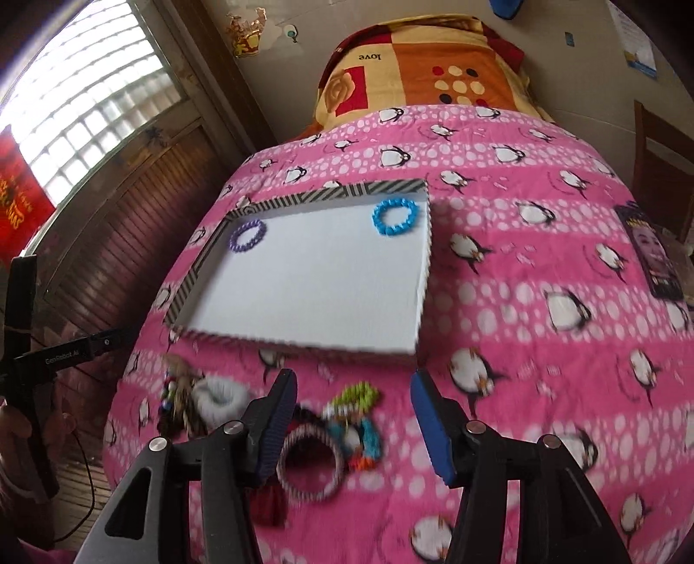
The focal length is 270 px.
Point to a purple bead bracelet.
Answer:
[247, 234]

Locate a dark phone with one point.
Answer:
(653, 256)

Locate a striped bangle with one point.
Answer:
(310,469)

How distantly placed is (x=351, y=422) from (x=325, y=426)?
22 mm

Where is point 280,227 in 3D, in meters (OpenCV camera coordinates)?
(-0.103, -0.121, 0.380)

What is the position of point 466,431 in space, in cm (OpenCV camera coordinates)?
(3.7, 3.9, 7.2)

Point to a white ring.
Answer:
(219,399)

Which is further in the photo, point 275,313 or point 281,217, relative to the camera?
point 281,217

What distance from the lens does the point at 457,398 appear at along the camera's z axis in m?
0.19

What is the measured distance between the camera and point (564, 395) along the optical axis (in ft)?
0.51

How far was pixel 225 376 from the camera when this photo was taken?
0.27 meters

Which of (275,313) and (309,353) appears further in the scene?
(275,313)

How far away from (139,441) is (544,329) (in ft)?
1.63

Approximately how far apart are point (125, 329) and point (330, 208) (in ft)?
1.69

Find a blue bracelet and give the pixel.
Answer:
(396, 216)

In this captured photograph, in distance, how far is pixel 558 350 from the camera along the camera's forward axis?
178mm

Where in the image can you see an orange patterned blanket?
[425,74]

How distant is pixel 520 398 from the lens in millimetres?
171

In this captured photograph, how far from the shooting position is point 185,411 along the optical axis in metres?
0.21

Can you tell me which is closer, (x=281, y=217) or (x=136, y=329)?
(x=281, y=217)

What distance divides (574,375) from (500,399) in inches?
2.94

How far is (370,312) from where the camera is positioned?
0.840ft

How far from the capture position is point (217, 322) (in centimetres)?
31.5
